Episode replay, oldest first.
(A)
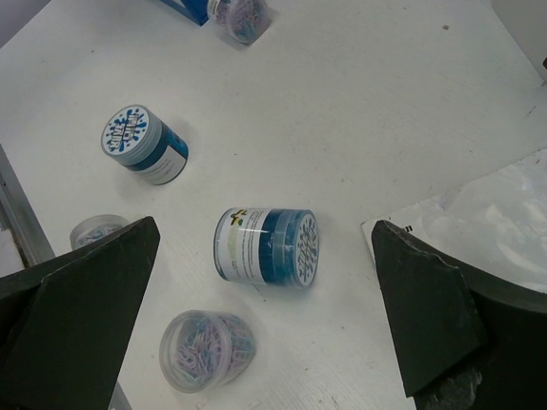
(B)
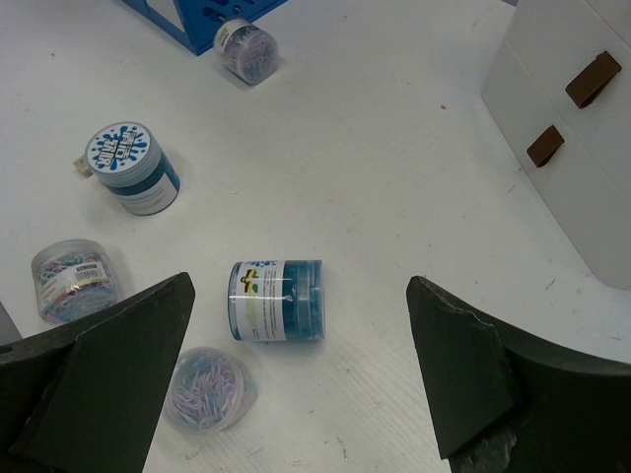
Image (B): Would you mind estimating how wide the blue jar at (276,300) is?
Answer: Roughly 7.1 centimetres
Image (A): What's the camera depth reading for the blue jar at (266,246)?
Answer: Roughly 28.2 centimetres
